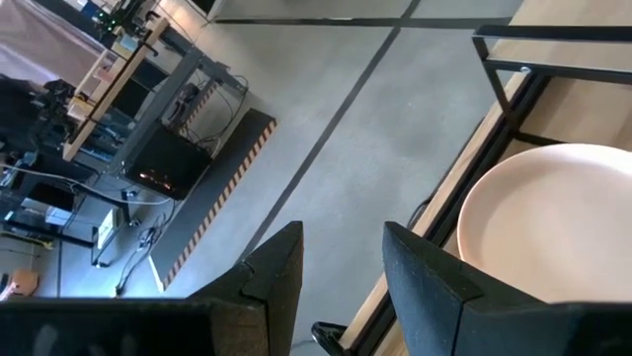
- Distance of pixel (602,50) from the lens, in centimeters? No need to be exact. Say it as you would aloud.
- twenty-two centimetres
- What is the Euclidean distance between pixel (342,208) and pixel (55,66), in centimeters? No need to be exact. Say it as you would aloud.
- three hundred seven centimetres
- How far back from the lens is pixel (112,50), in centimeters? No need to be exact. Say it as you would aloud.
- two hundred fifty-four centimetres
